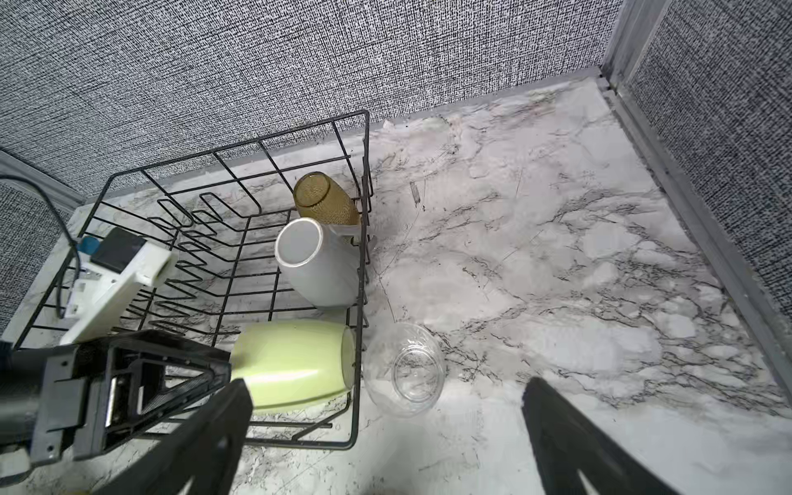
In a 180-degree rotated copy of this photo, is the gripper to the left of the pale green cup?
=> yes
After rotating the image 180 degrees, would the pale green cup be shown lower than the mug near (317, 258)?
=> no
